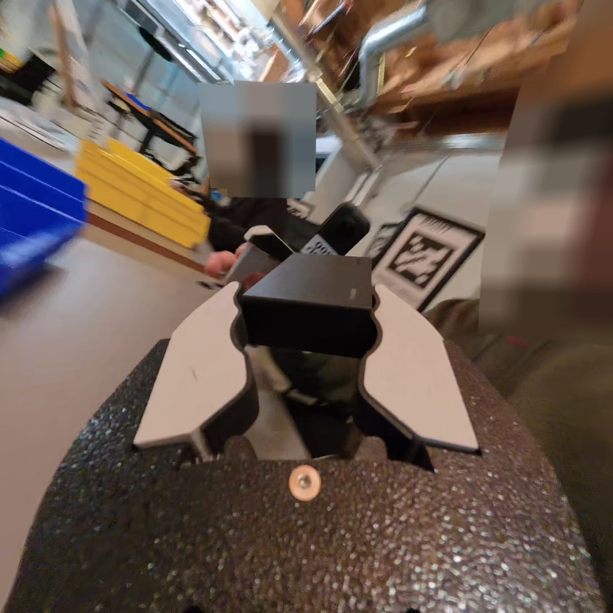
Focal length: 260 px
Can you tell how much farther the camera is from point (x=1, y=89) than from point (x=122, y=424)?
101.0 inches
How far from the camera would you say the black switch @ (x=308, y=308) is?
4.2 inches
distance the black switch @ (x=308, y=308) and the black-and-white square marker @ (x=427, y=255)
30.3 inches
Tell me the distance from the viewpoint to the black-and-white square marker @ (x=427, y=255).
30.3 inches
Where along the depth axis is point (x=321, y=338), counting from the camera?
4.4 inches
